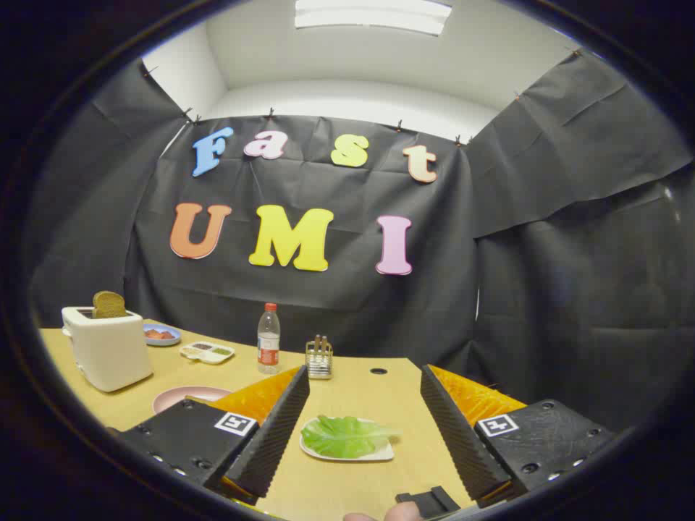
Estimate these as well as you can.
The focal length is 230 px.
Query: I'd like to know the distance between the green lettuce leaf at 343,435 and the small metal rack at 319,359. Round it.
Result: 34 cm.
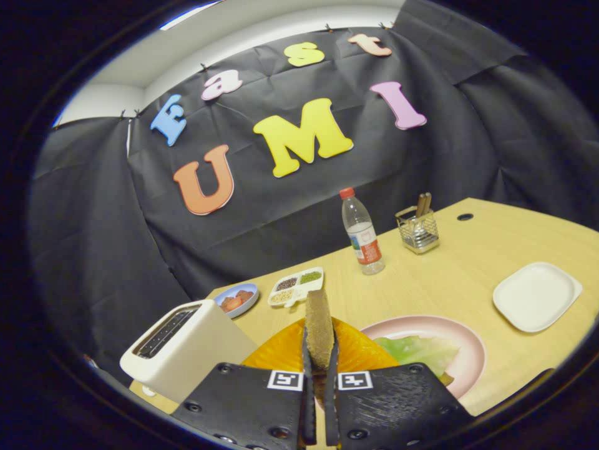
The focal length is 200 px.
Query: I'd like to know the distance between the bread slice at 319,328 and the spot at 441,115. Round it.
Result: 109 cm.
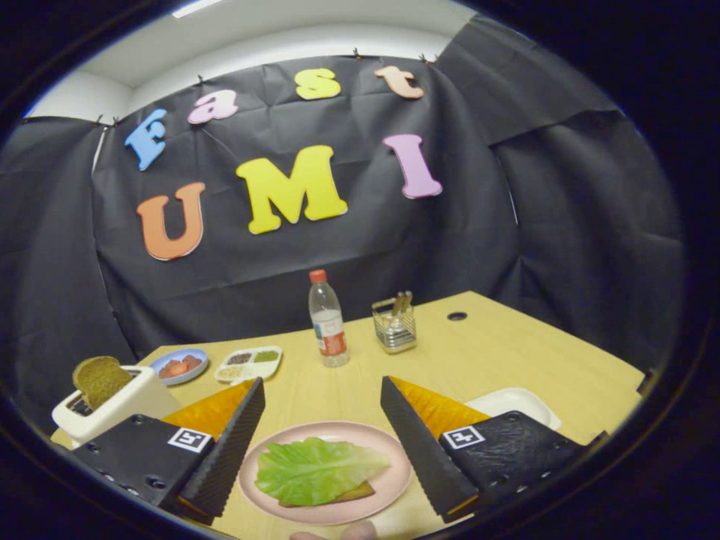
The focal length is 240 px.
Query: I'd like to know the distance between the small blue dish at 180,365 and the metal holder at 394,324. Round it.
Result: 57 cm.
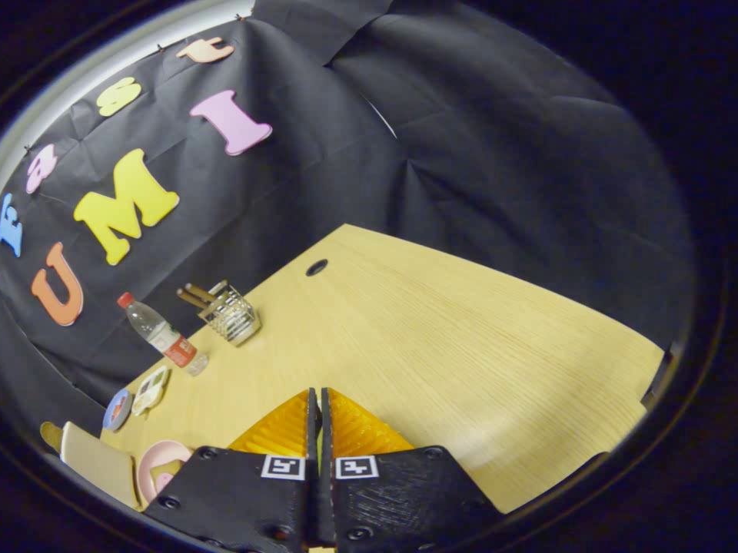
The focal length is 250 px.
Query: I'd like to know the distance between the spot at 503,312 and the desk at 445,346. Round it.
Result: 7 cm.
